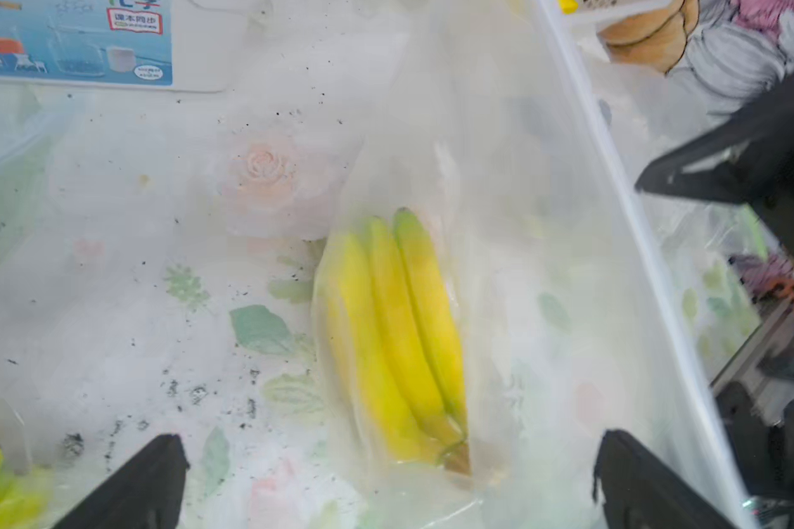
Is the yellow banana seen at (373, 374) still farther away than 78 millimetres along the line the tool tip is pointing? yes
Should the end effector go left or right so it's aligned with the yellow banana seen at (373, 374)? I'd say left.
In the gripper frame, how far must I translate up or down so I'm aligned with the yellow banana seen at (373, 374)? It's 146 millimetres down in the gripper's frame.
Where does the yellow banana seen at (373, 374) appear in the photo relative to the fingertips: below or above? The yellow banana seen at (373, 374) appears above the fingertips in the photo.
